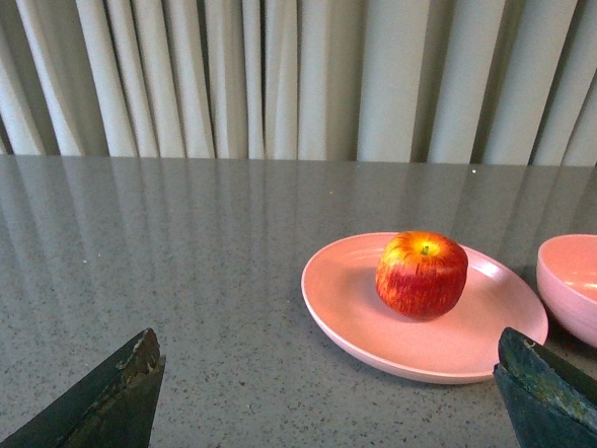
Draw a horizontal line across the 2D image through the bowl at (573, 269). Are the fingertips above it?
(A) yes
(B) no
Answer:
(B)
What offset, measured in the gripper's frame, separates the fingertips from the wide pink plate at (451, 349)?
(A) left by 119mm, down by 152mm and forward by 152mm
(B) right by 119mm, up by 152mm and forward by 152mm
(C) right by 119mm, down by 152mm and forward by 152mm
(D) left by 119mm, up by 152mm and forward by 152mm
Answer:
(C)
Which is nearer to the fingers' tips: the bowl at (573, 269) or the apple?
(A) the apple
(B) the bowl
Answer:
(A)
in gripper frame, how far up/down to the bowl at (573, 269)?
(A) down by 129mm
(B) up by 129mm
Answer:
(A)
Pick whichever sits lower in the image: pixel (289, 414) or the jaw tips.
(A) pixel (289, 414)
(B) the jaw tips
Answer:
(A)
